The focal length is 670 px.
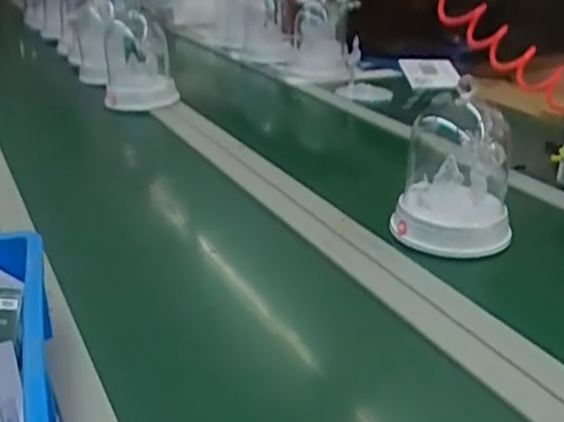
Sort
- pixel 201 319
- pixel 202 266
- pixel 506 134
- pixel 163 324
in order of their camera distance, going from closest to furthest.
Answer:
pixel 506 134 → pixel 202 266 → pixel 201 319 → pixel 163 324

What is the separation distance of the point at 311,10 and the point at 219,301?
678 millimetres

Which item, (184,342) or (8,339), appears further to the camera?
(184,342)

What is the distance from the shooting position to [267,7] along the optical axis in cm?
180.5

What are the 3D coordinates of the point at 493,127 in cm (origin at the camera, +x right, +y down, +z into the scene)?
(24.8, -9.8, 78.2)

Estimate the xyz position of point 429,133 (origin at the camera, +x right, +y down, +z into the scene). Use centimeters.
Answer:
(18.0, -9.4, 81.7)

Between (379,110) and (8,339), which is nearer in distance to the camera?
(8,339)

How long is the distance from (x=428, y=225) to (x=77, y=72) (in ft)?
3.534

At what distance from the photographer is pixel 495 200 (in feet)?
2.657

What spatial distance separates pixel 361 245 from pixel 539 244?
0.759ft

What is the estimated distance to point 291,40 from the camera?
1648 mm

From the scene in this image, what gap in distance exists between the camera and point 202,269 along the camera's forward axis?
4.383 feet

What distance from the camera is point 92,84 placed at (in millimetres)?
1569

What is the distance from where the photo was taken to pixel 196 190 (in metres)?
1.171

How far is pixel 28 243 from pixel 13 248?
1.6 centimetres

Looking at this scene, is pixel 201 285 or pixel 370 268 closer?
pixel 370 268

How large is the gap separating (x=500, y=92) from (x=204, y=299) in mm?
833

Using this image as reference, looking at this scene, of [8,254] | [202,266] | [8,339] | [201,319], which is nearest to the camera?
[8,339]

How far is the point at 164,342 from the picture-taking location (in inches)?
65.24

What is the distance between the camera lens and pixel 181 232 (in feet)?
4.639

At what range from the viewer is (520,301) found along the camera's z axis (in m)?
0.866

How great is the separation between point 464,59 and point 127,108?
0.709 m

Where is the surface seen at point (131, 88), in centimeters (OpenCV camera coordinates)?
(-28.8, -23.4, 130.2)
